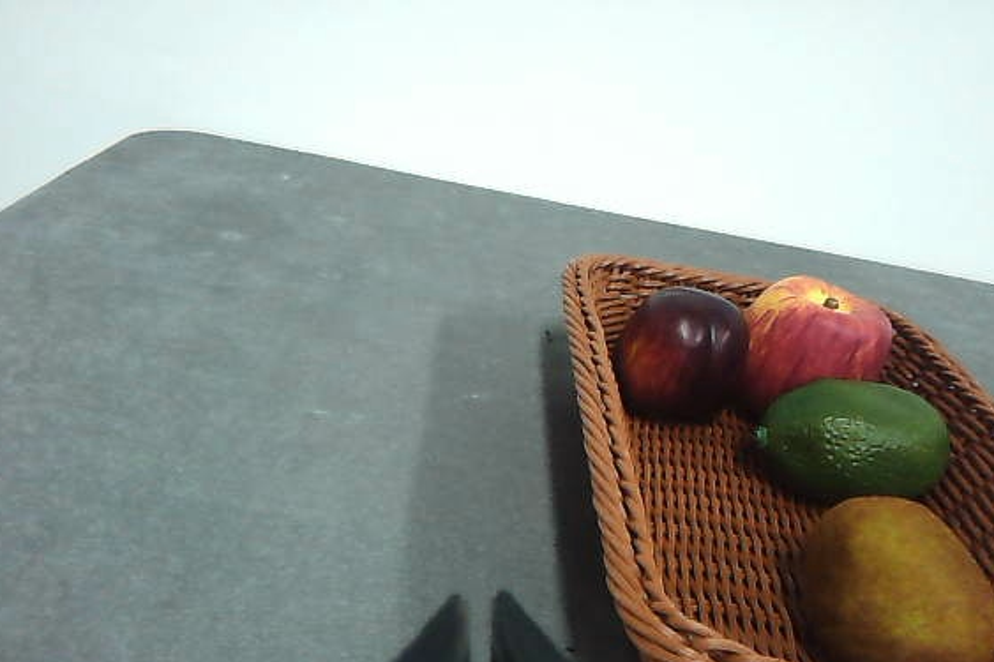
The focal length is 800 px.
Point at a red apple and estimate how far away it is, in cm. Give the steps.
Location: (814, 331)
Edges: (749, 351), (883, 313)
Apparent span = √((883 - 749)² + (351 - 313)²) = 139 px
Actual span ≈ 6.4 cm
Depth = focal length · actual span / apparent span = 800 · 6.4 / 139 = 36.8 cm
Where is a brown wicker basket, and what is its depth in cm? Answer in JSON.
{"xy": [701, 537], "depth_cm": 32.3}
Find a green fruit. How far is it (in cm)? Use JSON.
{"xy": [839, 440], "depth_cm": 33.4}
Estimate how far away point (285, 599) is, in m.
0.267
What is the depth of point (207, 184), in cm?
58.1
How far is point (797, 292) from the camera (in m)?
0.388
